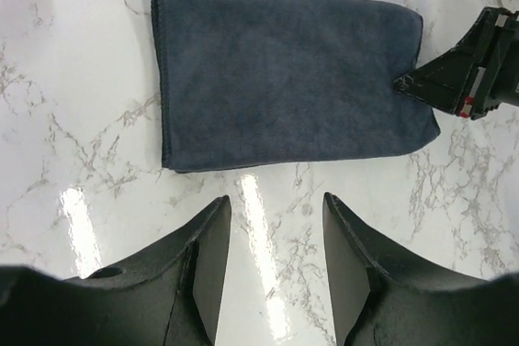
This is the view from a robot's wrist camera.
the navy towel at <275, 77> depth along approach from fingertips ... 20.5 cm
